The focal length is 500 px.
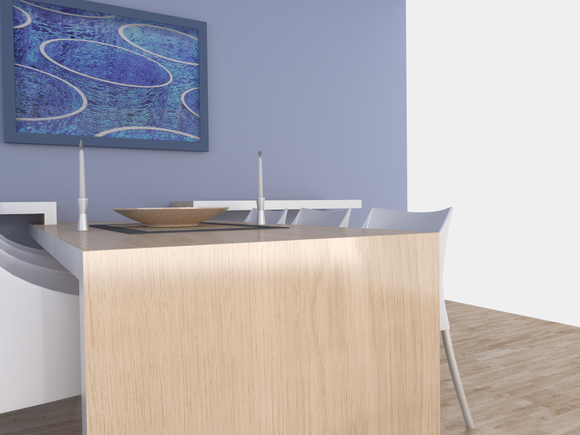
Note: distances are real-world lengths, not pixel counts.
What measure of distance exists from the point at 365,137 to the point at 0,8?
2.77 m

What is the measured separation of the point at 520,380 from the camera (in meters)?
2.27

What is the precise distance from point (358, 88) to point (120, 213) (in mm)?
2776

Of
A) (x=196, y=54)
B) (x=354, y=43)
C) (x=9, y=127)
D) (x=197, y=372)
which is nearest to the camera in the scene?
(x=197, y=372)

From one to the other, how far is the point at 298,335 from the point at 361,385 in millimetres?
259

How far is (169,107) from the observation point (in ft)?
11.1

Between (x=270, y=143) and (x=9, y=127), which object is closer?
(x=9, y=127)

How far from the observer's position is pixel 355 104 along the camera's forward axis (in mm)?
4257

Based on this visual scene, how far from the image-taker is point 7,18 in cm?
291

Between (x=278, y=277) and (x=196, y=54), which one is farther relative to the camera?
(x=196, y=54)

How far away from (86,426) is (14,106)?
250cm

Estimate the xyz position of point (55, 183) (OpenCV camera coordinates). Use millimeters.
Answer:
(-1452, -209, 3115)

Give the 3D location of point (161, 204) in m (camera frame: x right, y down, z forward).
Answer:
(-0.88, -0.09, 3.45)

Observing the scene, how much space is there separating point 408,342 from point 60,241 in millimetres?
1021

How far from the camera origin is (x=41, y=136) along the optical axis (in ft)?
9.86

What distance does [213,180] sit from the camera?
363cm

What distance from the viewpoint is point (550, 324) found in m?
3.31

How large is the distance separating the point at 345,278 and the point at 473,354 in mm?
1666

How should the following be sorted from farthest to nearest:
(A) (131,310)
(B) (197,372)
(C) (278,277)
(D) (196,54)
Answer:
(D) (196,54)
(C) (278,277)
(B) (197,372)
(A) (131,310)

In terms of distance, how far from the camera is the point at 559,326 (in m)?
3.25

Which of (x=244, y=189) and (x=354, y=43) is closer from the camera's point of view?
(x=244, y=189)

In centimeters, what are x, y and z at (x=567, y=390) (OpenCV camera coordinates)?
(118, 74, 214)

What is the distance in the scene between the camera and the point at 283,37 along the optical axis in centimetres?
390
